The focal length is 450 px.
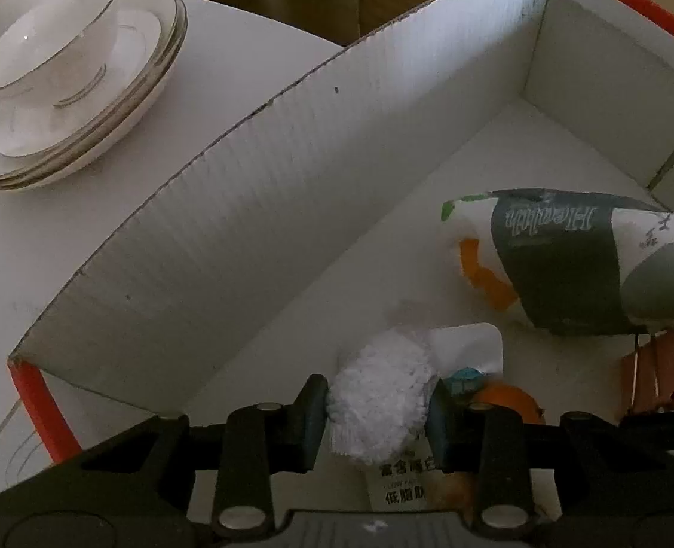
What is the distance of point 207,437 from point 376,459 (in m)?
0.058

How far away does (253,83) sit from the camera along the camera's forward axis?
28.5 cm

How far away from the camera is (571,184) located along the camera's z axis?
222 millimetres

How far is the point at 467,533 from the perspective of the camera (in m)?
0.053

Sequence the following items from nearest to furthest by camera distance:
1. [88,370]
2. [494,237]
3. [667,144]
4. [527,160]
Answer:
[88,370]
[494,237]
[667,144]
[527,160]

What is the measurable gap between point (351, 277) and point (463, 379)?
2.91 inches

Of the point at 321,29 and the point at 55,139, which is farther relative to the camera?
the point at 321,29

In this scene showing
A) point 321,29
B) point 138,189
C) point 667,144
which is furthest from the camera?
point 321,29

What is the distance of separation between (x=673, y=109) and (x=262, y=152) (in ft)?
0.640

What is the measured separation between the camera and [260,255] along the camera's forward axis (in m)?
0.171

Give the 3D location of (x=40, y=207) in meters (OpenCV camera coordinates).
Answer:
(-0.214, -0.047, 0.268)

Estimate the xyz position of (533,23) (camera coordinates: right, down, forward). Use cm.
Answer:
(10.0, -13.3, 19.2)

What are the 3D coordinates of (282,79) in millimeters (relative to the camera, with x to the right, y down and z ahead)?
(-38, -131, 282)

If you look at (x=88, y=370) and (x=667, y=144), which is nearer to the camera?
(x=88, y=370)

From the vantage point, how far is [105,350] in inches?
5.26

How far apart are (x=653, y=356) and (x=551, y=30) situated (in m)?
0.173

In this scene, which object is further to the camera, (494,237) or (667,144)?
(667,144)

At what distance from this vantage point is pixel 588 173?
224mm

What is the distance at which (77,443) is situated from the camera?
3.96 inches

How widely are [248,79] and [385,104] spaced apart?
0.164 meters

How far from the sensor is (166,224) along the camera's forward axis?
124 mm

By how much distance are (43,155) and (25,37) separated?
0.356ft

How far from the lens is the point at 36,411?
97 mm
